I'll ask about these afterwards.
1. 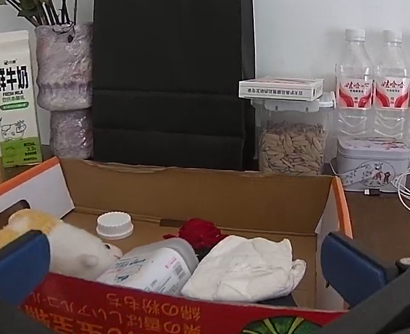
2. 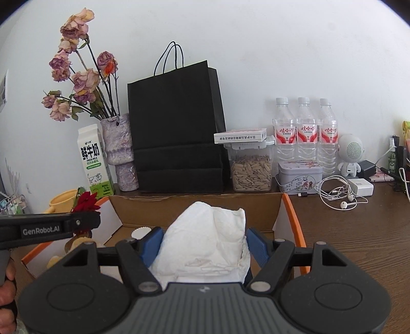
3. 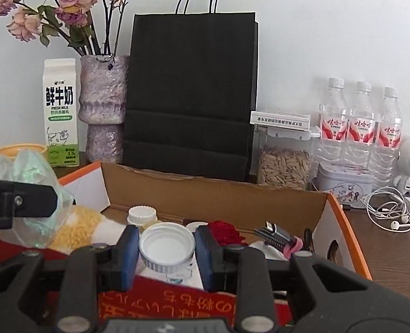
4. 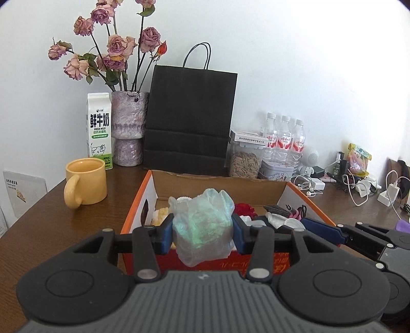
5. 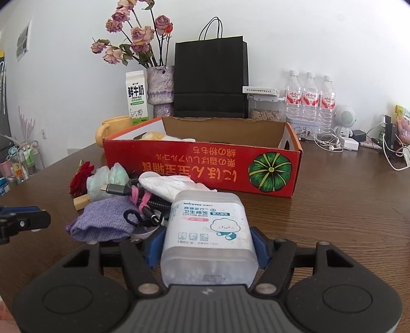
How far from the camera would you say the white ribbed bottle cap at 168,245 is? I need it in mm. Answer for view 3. 130mm
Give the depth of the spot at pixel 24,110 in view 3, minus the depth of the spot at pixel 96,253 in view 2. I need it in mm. 745mm
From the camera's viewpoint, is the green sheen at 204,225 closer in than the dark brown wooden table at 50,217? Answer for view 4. Yes
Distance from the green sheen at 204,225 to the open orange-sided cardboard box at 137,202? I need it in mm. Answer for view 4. 180mm
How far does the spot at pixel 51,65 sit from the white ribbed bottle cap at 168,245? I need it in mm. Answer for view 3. 596mm
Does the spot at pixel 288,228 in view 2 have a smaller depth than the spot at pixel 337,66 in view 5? Yes
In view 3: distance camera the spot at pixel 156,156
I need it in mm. 622mm
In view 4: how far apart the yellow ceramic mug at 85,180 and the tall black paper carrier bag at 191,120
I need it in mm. 342mm
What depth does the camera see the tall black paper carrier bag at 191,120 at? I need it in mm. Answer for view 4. 552mm
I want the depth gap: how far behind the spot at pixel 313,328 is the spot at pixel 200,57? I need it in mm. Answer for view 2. 439mm
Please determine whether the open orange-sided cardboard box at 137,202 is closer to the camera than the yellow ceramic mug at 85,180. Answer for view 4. Yes
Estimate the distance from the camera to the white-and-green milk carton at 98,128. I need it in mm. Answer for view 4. 482mm
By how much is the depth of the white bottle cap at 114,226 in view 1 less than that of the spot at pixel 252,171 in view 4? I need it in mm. 170mm
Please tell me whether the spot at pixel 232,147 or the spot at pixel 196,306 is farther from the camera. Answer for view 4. The spot at pixel 232,147
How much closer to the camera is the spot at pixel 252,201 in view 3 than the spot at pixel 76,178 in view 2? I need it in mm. 397mm
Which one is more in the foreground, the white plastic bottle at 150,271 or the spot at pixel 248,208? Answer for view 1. The white plastic bottle at 150,271
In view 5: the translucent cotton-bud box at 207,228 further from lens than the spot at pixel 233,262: Yes
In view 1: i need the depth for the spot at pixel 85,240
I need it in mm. 340mm
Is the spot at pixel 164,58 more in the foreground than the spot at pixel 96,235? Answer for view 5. No
